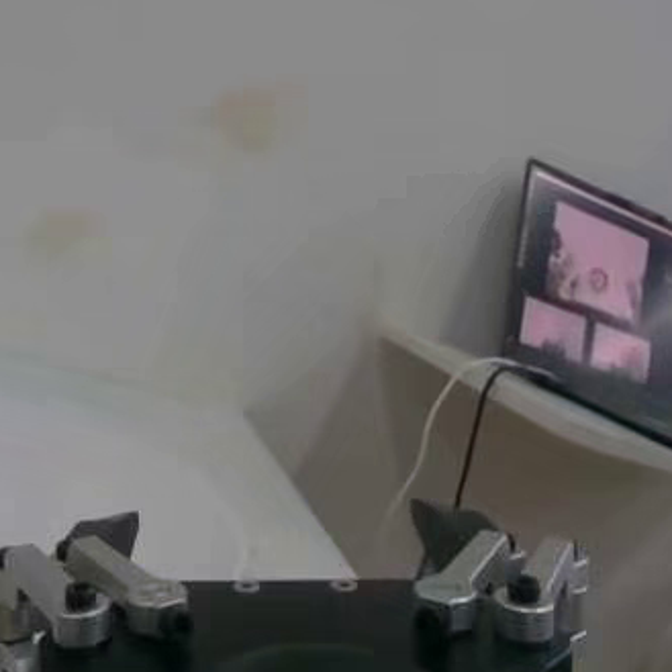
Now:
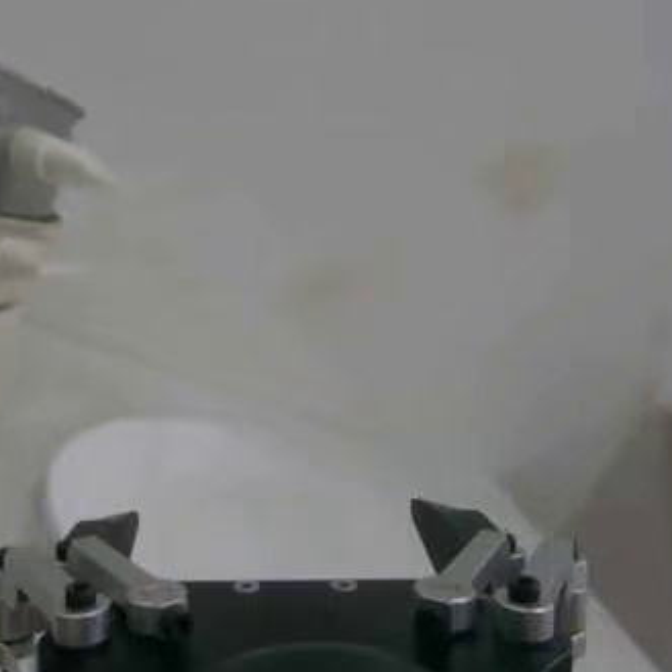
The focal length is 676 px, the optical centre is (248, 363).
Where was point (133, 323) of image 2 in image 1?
out of view
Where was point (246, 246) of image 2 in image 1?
out of view
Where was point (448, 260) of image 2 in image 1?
[178, 200]
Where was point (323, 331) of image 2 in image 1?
[58, 275]
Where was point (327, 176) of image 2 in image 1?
[48, 112]
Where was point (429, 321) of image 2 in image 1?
[164, 261]
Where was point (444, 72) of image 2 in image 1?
[160, 8]
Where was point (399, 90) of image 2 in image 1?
[116, 25]
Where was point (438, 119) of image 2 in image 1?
[157, 57]
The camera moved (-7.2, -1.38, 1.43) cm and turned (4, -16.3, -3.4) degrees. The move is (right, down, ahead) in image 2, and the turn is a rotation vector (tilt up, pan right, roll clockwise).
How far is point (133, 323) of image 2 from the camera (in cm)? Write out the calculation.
In image 1: out of view, so can't triangulate
Estimated depth ≈ 75.4 cm
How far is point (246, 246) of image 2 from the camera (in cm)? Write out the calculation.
In image 1: out of view, so can't triangulate
Estimated depth ≈ 73.0 cm
